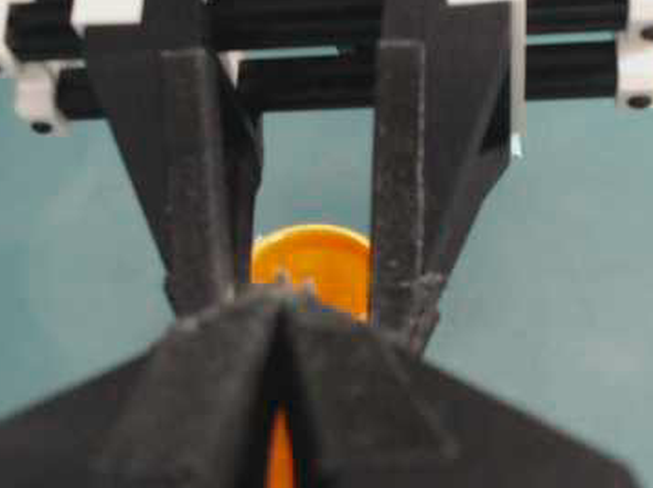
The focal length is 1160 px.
Question: Report the depth value at the point at (396,117). Use a full sentence.
Answer: The point at (396,117) has a depth from the camera of 18.7 centimeters.

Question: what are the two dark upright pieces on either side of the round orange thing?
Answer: gripper fingers

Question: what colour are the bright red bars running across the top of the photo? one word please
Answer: black

Question: Any idea how far the point at (242,72) is from the spot @ (311,258)? Use a full sentence.
Answer: The distance separating the point at (242,72) and the spot @ (311,258) is roughly 18.2 centimeters.

Question: Looking at this photo, is the spot @ (311,258) or the point at (203,167) farther from where the picture was taken? Use a full sentence.
Answer: Comparing the spot @ (311,258) with the point at (203,167), the object at greater depth is the spot @ (311,258).

Question: How far off is the point at (542,225) from whoever took this picture? Use a full sentence.
Answer: The point at (542,225) has a depth from the camera of 52.7 centimeters.

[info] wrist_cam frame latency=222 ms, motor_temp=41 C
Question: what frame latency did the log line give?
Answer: 222 ms

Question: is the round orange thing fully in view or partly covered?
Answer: it's partly covered by the dark parts in front of it.

